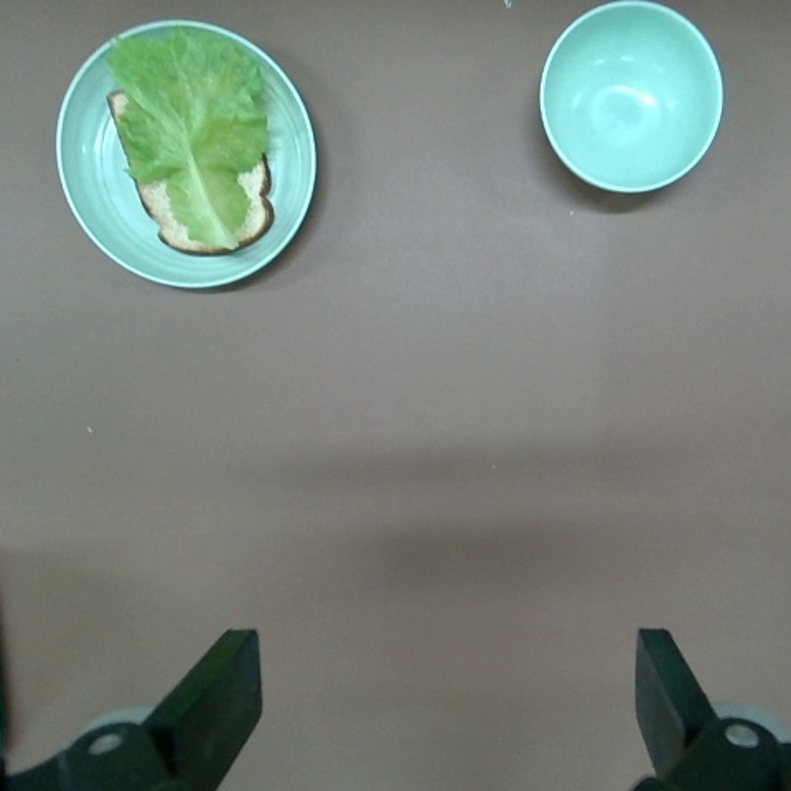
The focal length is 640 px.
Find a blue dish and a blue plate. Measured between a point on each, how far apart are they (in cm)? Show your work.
Blue dish: pixel (633, 78), depth ≈ 49.4 cm
Blue plate: pixel (98, 188), depth ≈ 50.2 cm
Gap in the image plane ≈ 43.0 cm
Depth gap = 50.2 − 49.4 = 0.8 cm
Total distance = √(gap in the image plane² + depth gap²) = √(43.0² + 0.8²) = 43.0 cm
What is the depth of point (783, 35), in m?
0.504
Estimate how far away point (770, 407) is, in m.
0.543
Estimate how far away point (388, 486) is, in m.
0.547
